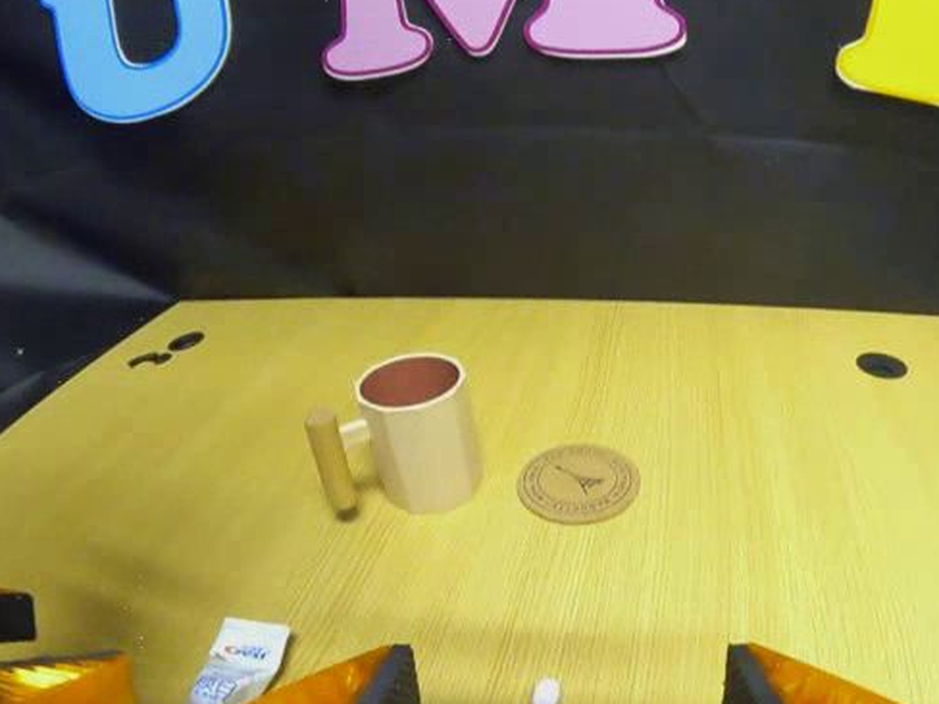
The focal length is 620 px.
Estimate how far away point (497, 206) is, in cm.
65.6
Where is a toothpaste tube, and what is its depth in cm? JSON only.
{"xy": [245, 656], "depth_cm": 28.5}
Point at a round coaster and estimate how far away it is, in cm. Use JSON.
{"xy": [578, 483], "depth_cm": 42.2}
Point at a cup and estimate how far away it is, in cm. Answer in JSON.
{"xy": [416, 431], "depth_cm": 36.5}
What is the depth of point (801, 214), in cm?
61.0
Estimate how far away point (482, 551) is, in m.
0.370
